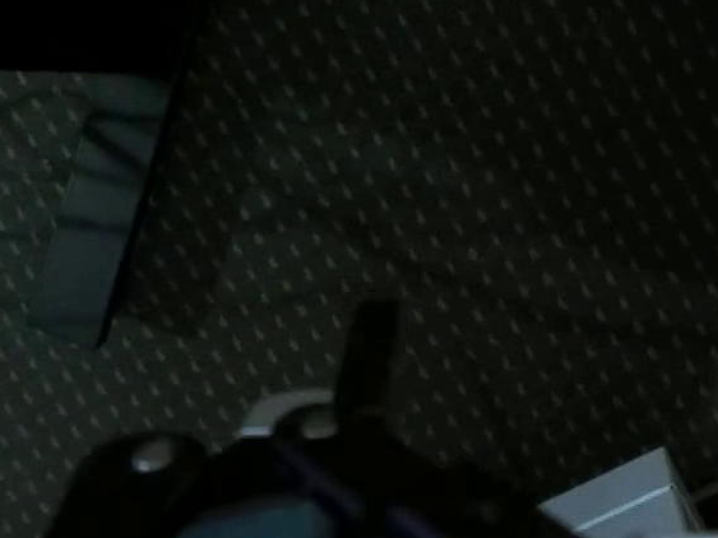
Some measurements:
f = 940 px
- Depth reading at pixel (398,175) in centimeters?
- 84.4 centimetres
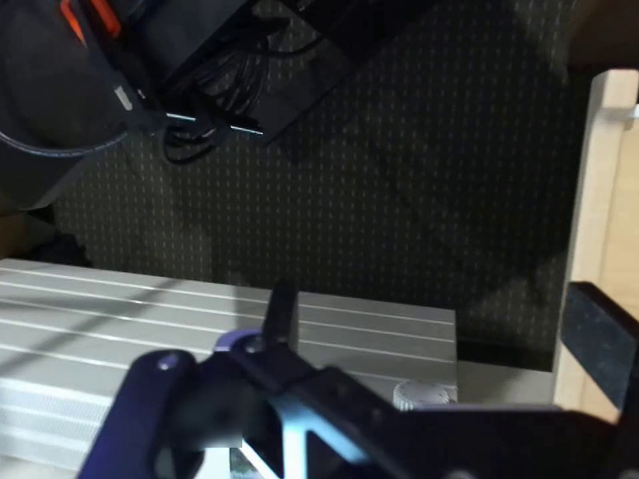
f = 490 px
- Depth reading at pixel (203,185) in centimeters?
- 115.9 centimetres
